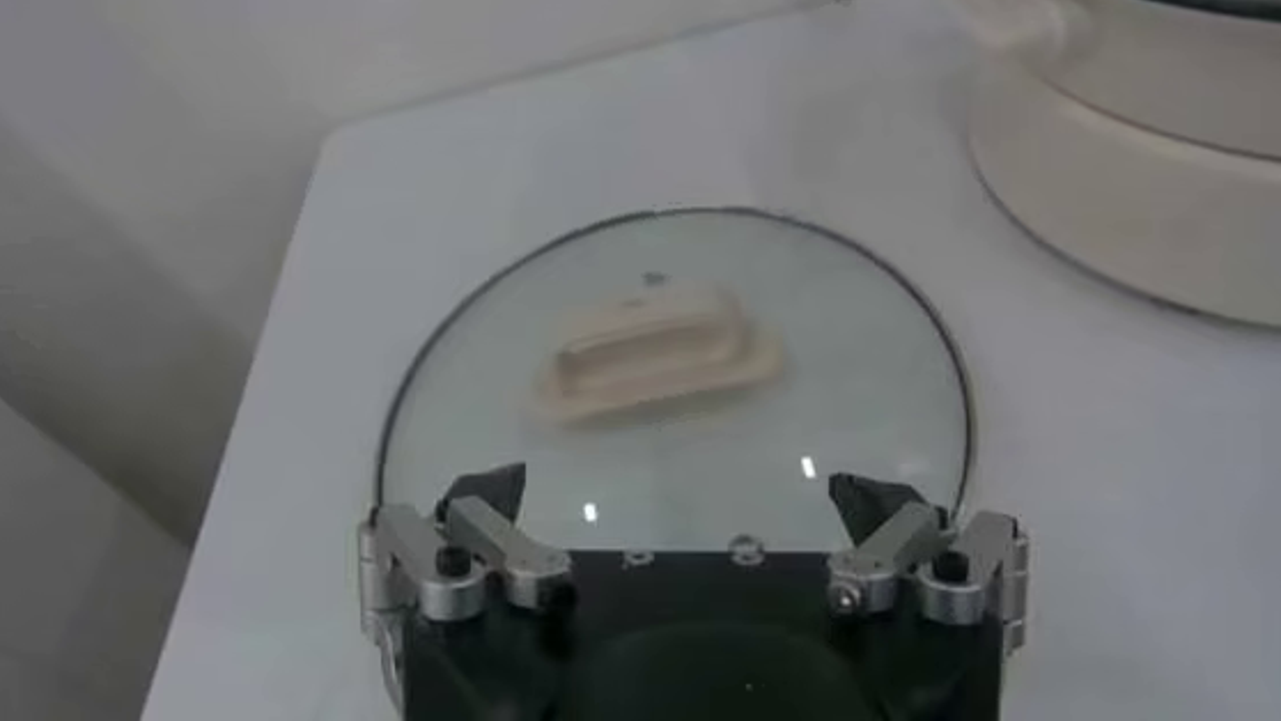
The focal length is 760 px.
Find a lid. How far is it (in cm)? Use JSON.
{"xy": [699, 359], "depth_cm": 33.6}
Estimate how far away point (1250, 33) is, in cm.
25.2
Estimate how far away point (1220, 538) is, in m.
0.275
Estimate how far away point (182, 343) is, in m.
0.717
